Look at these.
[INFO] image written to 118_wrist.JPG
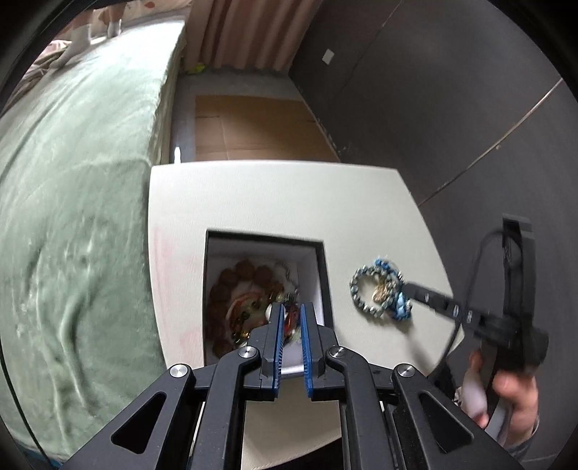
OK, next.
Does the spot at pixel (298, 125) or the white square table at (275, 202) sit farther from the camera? the spot at pixel (298, 125)
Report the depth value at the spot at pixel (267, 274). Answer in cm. 21.5 cm
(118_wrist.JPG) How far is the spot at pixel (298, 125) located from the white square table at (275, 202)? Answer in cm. 101.7 cm
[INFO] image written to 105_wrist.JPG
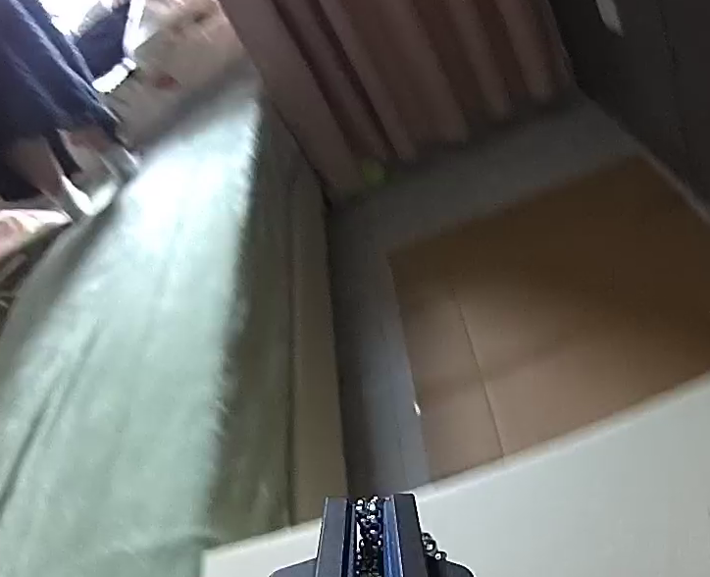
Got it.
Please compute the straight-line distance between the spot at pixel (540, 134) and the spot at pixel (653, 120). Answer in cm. 42.3 cm
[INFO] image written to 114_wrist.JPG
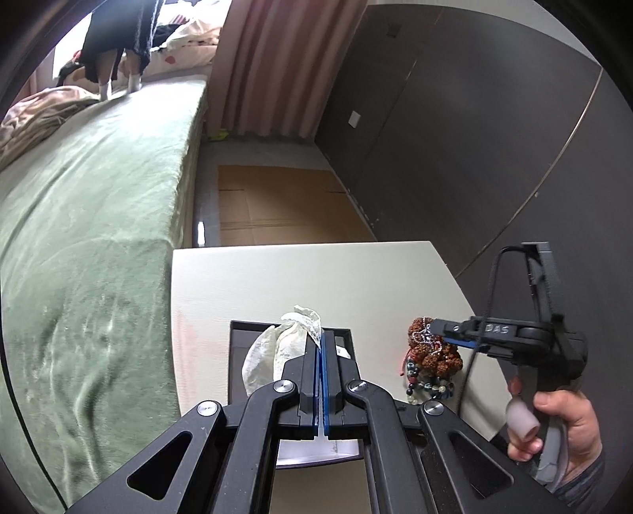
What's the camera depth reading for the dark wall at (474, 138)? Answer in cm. 58.3 cm
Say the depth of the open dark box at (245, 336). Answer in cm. 18.9 cm
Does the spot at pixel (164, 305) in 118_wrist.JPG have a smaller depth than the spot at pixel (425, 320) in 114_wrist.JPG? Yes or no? yes
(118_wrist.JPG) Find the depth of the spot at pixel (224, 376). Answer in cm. 6.5 cm
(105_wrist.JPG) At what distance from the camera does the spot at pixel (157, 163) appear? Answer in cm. 145.1 cm
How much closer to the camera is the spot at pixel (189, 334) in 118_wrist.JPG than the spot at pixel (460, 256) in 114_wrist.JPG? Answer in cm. 54.1 cm
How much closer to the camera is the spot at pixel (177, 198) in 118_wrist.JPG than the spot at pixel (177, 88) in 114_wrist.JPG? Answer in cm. 48.8 cm
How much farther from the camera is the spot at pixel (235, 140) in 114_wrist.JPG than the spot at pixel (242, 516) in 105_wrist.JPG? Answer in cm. 81.1 cm
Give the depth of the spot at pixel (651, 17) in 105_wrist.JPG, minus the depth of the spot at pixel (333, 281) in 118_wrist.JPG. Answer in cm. 71.3 cm
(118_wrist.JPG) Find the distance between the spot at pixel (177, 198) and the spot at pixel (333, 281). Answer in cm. 20.5 cm
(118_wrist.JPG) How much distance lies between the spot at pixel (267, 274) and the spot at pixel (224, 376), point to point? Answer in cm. 15.1 cm
